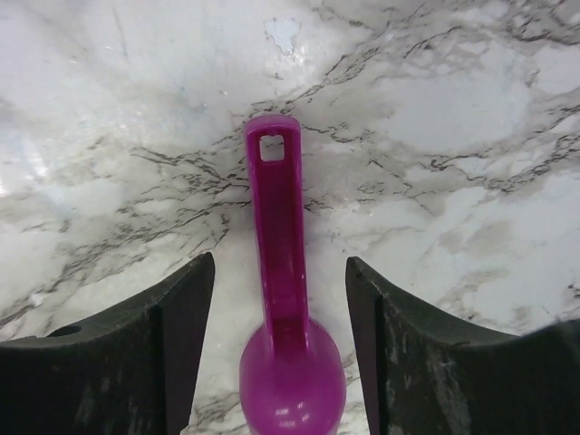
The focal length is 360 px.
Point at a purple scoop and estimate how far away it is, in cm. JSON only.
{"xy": [293, 384], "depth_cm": 17.5}
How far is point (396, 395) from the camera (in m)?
0.077
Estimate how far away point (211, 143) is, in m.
0.167
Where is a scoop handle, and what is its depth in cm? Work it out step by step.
Position in the image: (275, 180)
Opposite edges: (256, 234), (302, 230)
Span in pixels = sqrt((302 - 256)**2 + (234 - 230)**2) = 46 px
True span ~ 2.1 cm
Depth = focal length * true span / span in pixels = 360 * 2.1 / 46 = 16.4 cm
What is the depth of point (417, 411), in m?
0.069
